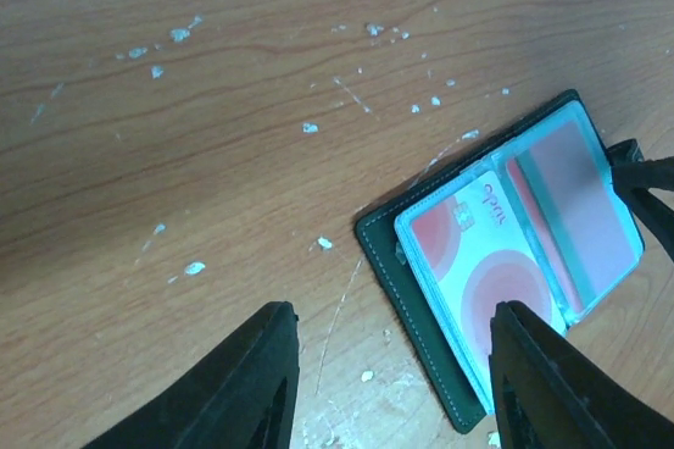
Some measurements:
1. Need the left-right offset of the card holder at pixel (374, 229) wrt the fingertips. (in millimeters) Leave out the unit. Positive means right.
-7
2. How far does the TCP still need to travel forward to reach the level of the card holder at pixel (374, 229)? (in millimeters) Leave out the unit.
93
